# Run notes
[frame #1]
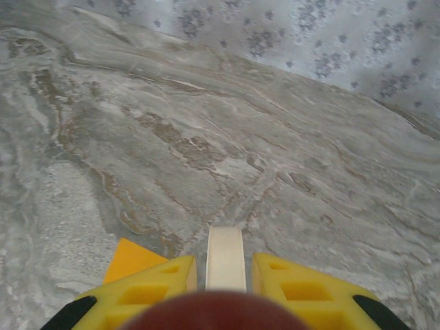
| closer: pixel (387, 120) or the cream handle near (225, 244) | The cream handle near (225, 244). |
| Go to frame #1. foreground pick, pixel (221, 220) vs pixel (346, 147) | Pixel (221, 220). |
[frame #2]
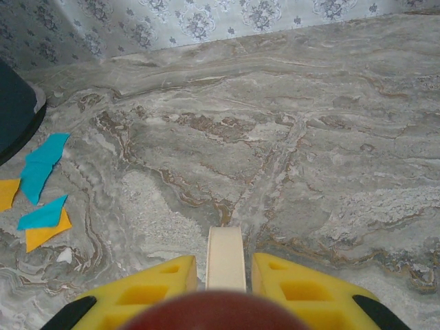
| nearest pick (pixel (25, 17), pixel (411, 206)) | Pixel (411, 206). |
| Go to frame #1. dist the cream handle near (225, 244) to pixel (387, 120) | 18 in. |
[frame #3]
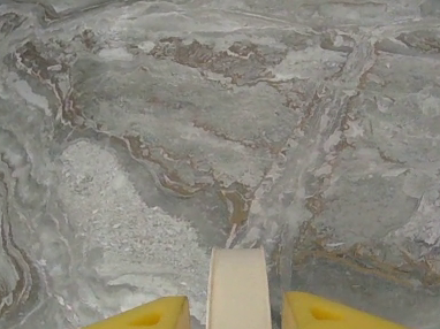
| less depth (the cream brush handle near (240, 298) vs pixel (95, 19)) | The cream brush handle near (240, 298). |
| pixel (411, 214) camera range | 10 in. |
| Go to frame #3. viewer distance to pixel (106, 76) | 16 in. |
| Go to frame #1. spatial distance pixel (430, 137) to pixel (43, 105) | 22 in. |
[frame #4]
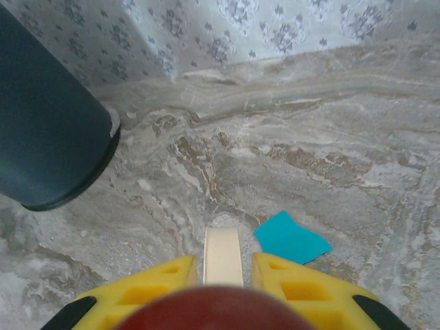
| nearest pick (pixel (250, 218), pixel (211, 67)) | Pixel (250, 218). |
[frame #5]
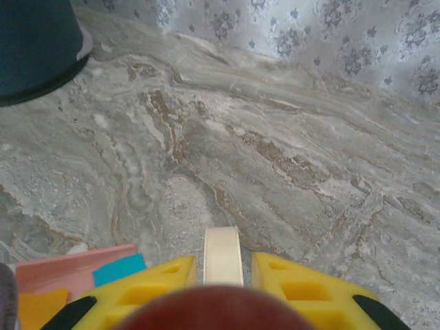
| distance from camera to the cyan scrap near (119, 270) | 10 in. |
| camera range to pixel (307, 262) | 10 in. |
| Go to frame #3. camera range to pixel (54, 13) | 18 in. |
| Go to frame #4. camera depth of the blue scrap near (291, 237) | 11 in. |
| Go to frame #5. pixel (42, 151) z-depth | 13 in. |
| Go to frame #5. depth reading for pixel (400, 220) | 12 in. |
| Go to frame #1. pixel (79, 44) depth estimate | 16 in. |
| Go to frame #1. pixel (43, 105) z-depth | 13 in. |
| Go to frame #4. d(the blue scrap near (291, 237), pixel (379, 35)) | 13 in. |
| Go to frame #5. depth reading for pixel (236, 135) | 14 in. |
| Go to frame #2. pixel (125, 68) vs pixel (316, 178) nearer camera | Pixel (316, 178). |
